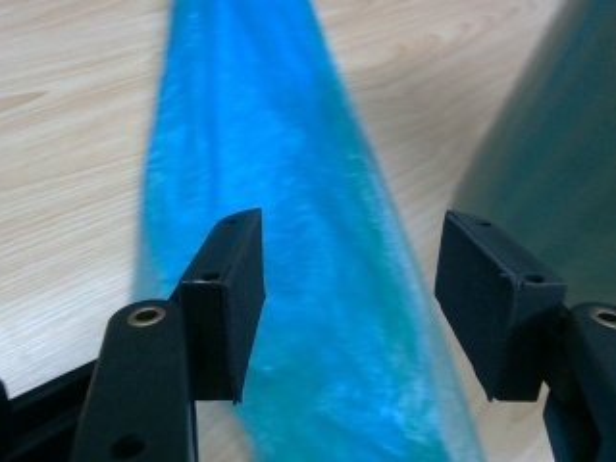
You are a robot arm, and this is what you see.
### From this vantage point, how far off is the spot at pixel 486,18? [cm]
It's roughly 39.1 centimetres from the lens.

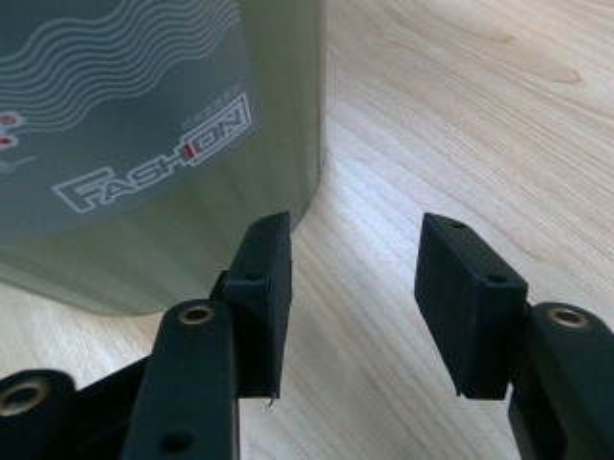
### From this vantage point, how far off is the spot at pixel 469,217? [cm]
It's roughly 17.6 centimetres from the lens.

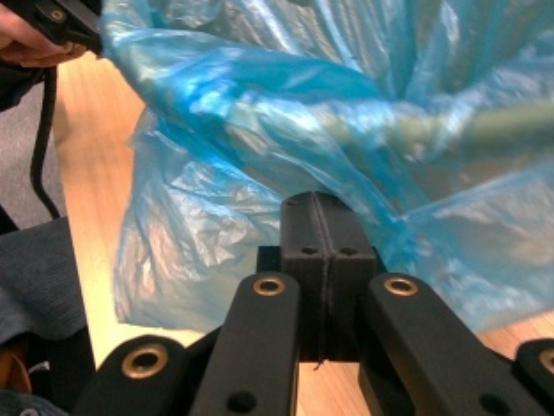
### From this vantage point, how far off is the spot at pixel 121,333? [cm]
It's roughly 27.6 centimetres from the lens.

